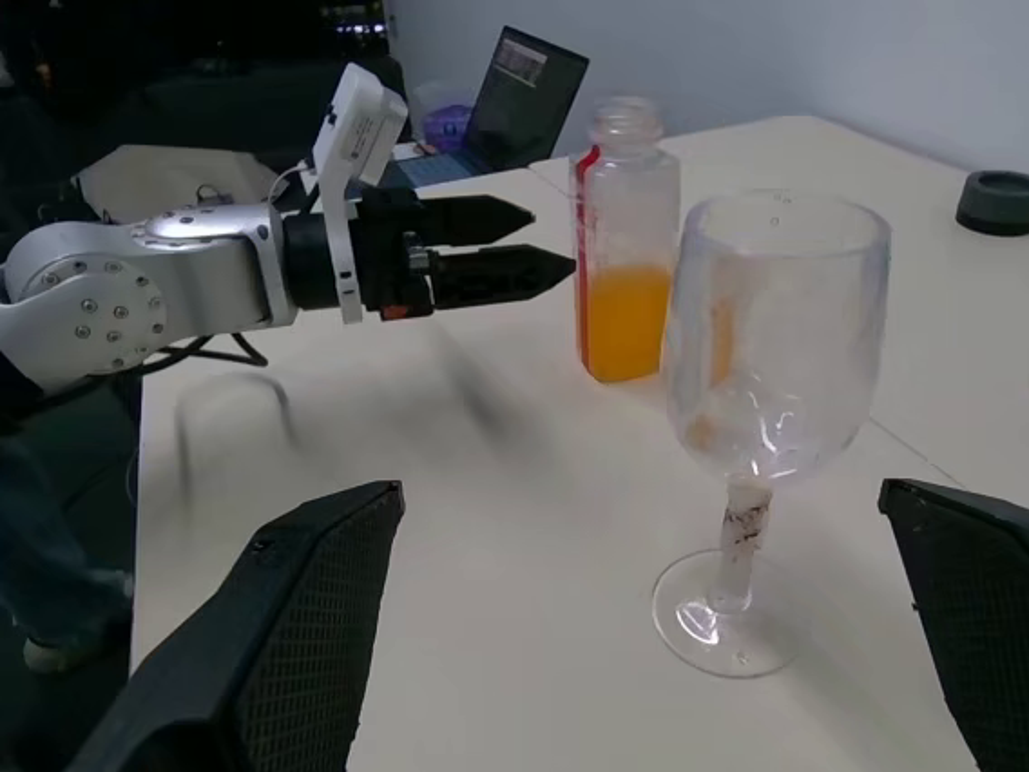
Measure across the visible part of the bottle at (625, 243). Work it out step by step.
Actual size: about 15.9 cm
Endpoints: (625, 98), (625, 379)
Size in the image = 379 - 98 = 281 px
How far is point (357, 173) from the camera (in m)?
0.334
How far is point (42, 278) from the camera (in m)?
0.296
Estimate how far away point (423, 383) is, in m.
0.455
